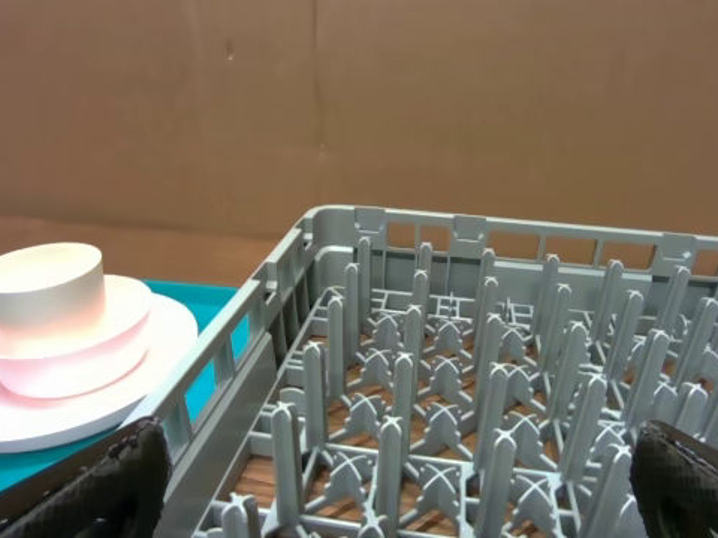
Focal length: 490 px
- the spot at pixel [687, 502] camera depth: 73 mm
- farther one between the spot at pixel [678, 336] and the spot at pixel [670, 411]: the spot at pixel [678, 336]
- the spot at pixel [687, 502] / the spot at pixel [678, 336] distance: 392 mm
